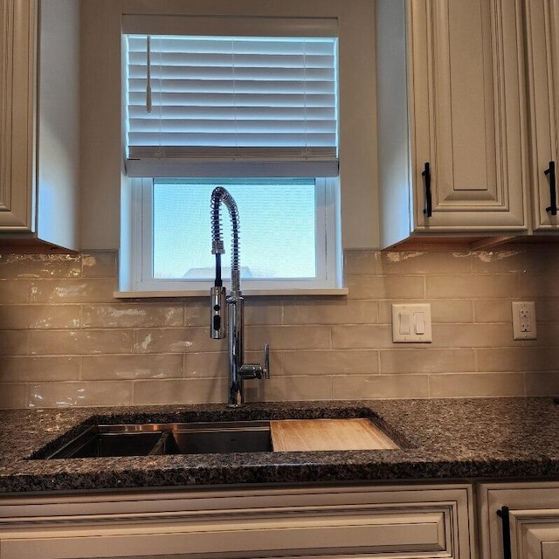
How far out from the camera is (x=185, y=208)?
155 centimetres

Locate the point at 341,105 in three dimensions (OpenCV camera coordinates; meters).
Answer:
(0.20, -0.56, 1.49)

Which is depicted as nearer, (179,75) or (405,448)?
(405,448)

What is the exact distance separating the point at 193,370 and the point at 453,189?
884 mm

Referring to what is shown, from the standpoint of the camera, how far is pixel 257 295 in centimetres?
140

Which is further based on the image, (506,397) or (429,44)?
(506,397)

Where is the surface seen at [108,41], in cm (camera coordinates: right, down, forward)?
(-54, -75, 145)

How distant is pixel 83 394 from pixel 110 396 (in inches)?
3.1

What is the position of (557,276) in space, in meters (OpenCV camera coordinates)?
(0.86, -0.01, 1.43)

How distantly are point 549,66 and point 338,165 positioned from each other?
0.62 meters

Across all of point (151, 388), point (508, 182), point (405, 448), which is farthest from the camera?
point (151, 388)

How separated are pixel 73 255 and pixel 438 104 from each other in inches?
43.4

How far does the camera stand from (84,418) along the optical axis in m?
1.22

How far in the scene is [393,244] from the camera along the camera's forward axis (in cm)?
131

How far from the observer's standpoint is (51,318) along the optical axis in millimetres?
1360

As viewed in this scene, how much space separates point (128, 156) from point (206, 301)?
0.54 m

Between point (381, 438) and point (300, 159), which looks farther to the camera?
point (300, 159)

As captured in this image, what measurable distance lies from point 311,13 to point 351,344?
1.07m

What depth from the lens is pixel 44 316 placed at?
136cm

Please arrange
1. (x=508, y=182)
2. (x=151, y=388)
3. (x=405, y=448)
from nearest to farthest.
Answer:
1. (x=405, y=448)
2. (x=508, y=182)
3. (x=151, y=388)

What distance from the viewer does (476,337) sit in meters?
1.42

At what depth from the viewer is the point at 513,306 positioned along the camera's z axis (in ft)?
4.66

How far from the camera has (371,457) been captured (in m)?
0.86
